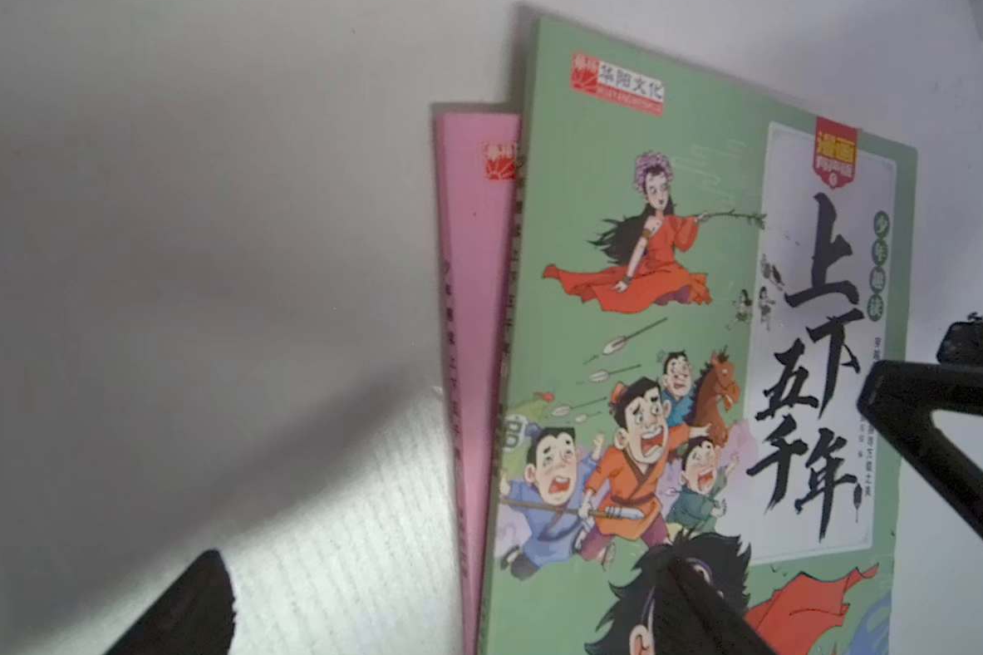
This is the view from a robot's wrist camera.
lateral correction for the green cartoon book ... Right.
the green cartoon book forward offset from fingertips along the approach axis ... 0.088 m.
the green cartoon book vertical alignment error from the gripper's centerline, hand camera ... 0.009 m up.
